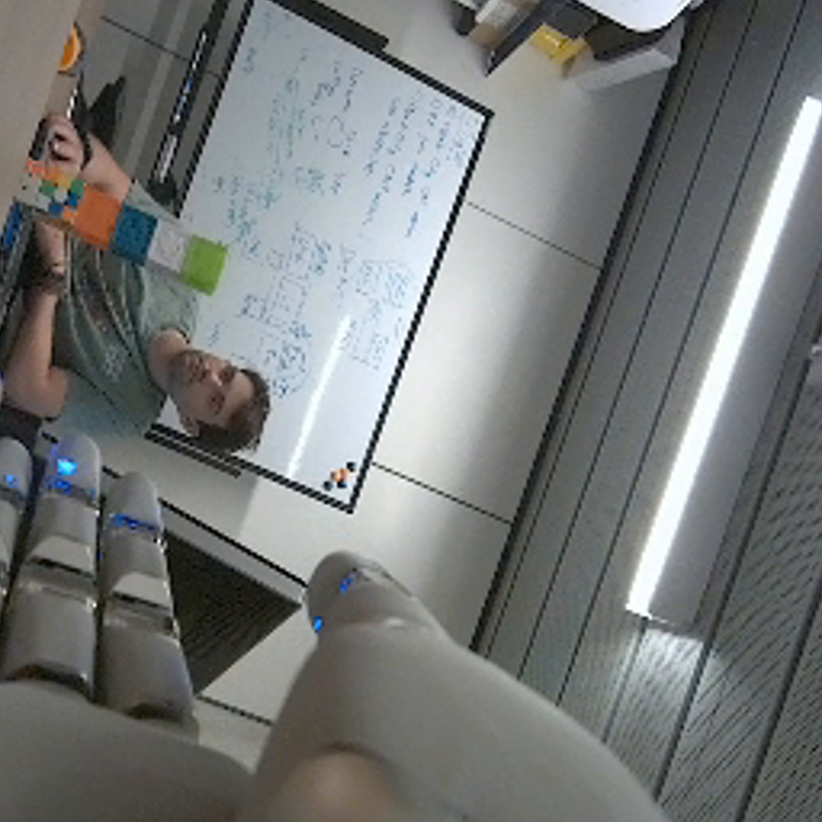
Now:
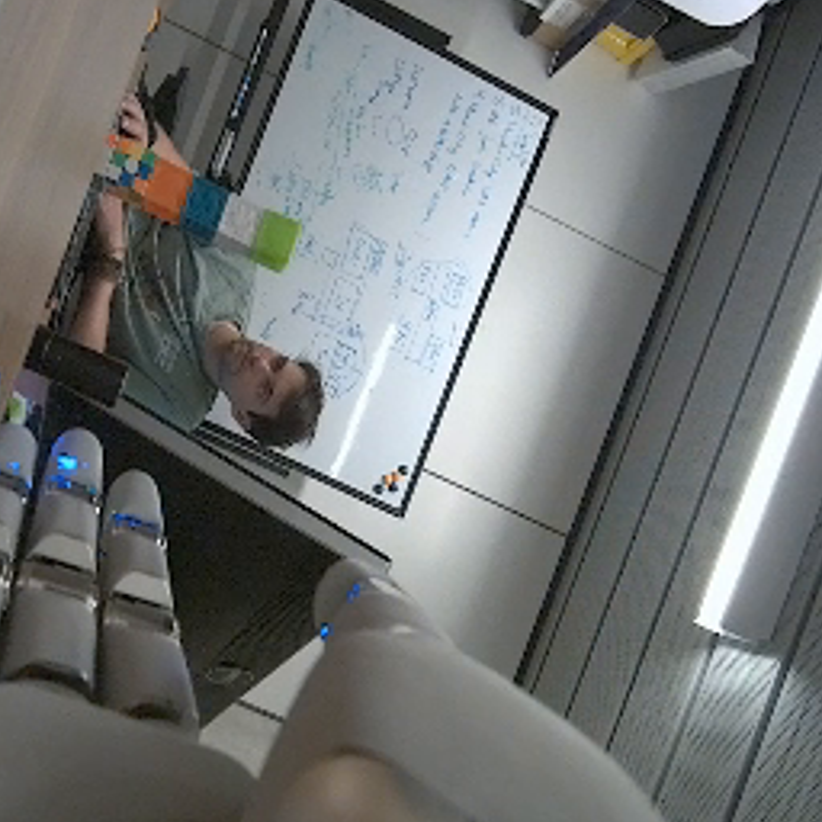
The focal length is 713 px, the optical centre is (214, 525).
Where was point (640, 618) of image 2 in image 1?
[577, 604]
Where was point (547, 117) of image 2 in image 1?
[482, 117]
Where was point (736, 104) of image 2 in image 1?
[663, 105]
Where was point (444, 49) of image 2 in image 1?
[383, 52]
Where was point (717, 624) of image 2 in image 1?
[645, 609]
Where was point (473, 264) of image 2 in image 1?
[415, 263]
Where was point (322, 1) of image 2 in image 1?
[261, 4]
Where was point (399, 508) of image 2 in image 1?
[349, 504]
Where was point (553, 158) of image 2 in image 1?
[490, 157]
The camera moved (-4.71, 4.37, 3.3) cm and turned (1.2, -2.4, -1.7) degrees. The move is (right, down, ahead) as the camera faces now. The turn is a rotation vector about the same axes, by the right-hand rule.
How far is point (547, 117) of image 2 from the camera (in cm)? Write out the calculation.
In image 1: (482, 117)
Lens distortion: small, but non-square pixels can throw off triangulation
Depth by eye ≈ 206.1 cm
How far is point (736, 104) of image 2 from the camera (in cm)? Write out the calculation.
In image 1: (663, 105)
Lens distortion: small, but non-square pixels can throw off triangulation
Depth by eye ≈ 226.8 cm
